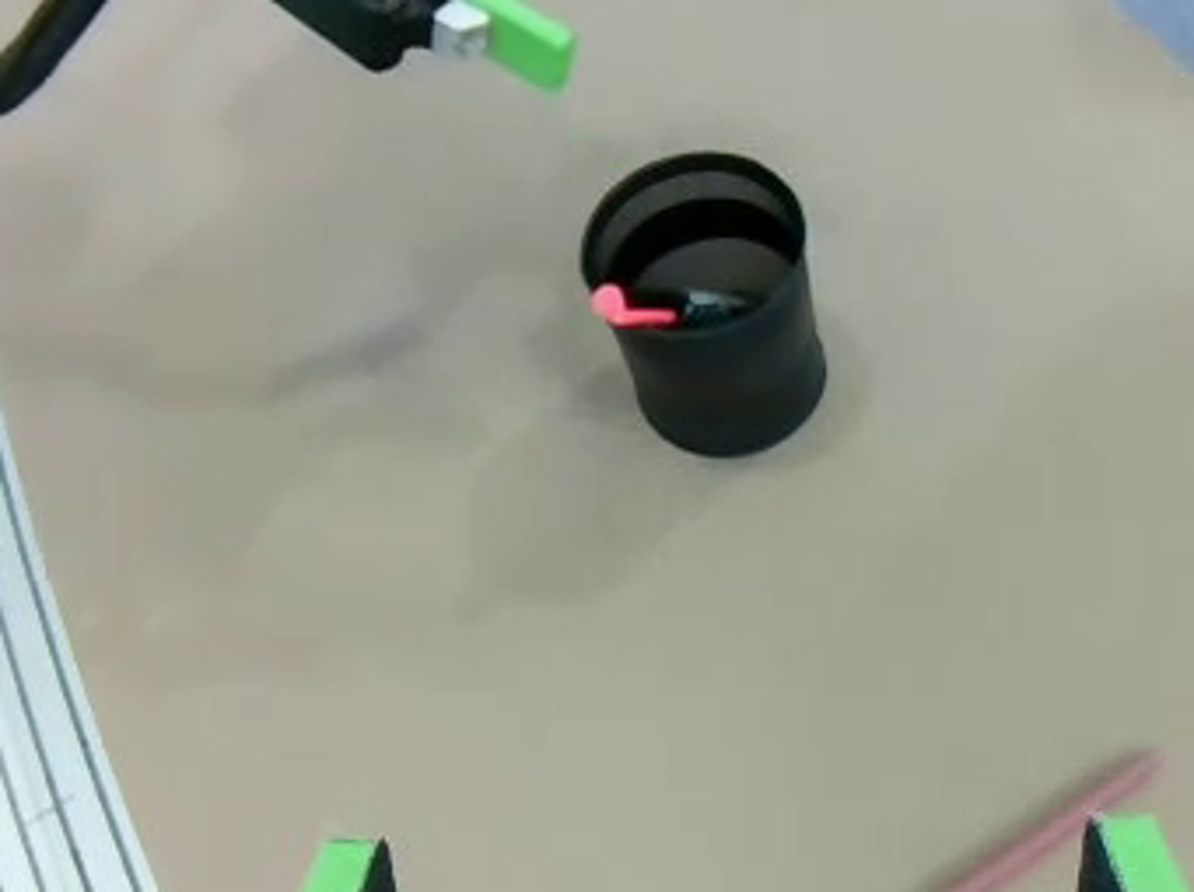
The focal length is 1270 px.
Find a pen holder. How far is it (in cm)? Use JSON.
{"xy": [698, 225], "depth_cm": 49.7}
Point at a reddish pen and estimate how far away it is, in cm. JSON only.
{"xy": [1132, 774], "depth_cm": 44.2}
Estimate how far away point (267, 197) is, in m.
0.63
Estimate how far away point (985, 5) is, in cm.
60.9
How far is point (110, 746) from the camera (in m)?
0.51
